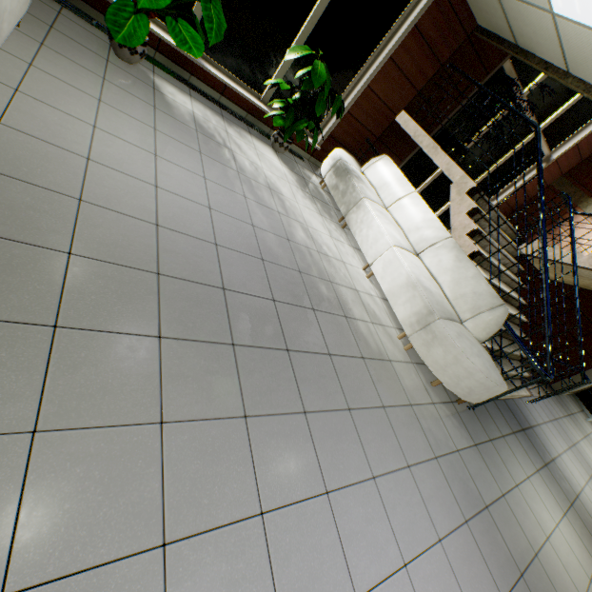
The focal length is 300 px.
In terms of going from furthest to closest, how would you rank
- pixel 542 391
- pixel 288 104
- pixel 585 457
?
pixel 542 391 → pixel 585 457 → pixel 288 104

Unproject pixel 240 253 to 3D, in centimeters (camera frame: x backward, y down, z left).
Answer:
(-283, -39, 52)

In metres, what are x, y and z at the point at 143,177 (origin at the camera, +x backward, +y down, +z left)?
(-2.60, -1.01, 1.31)

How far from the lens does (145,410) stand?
1.53 m

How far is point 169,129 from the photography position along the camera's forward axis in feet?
11.0

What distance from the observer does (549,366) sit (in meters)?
3.61

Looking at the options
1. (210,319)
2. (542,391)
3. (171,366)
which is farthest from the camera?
(542,391)

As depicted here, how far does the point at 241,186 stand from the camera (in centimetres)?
365

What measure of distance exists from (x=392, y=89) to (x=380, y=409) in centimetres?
558

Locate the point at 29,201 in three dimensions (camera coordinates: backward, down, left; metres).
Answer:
(-1.80, -0.56, 1.59)

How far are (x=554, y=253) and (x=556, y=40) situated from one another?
4169 millimetres

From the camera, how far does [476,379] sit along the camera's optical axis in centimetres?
339

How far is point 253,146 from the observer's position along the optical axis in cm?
471

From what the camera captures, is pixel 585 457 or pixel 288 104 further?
pixel 585 457

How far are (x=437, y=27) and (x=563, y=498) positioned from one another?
7.27m

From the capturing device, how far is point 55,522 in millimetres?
1120

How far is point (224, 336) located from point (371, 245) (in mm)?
2969

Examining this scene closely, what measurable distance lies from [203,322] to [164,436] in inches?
30.4

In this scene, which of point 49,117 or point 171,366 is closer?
point 171,366

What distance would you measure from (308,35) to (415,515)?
6.12m

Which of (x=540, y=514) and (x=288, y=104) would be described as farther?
(x=288, y=104)

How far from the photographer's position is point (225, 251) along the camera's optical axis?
106 inches

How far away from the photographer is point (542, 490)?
391cm
